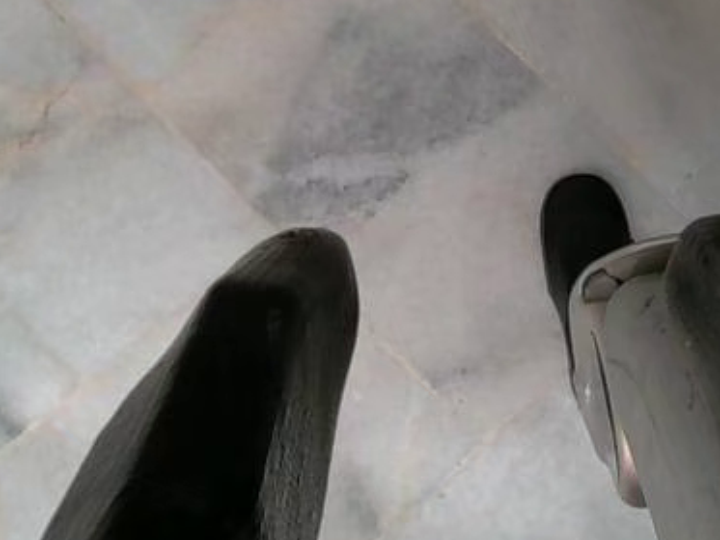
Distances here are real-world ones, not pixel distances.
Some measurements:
Euclidean the spot at x=271, y=108–the spot at x=643, y=33:
12.6 in.
distance the spot at x=381, y=193 to the spot at x=259, y=93:
5.4 in.
the spot at x=323, y=411 distance to camera:
3.5 in.
the spot at x=560, y=477 ↔ the spot at x=415, y=249 distance:
9.0 in.
the spot at x=271, y=108 depth from viewpoint:
27.0 in.
depth at the spot at x=643, y=33:
23.9 in.
depth to the spot at x=381, y=193:
26.5 in.
sensor-to-spot at x=259, y=93 distance:
27.0 in.
